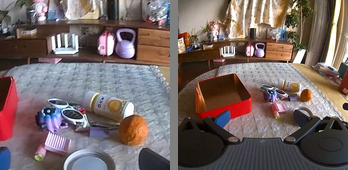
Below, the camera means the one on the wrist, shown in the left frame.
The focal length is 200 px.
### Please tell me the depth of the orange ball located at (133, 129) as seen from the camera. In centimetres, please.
31.8 centimetres

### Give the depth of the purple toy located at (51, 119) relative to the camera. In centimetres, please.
36.1 centimetres

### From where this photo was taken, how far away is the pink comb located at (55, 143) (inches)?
13.4 inches

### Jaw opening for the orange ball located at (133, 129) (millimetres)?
54 millimetres

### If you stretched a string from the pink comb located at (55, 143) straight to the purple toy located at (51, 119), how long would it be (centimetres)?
4.6 centimetres

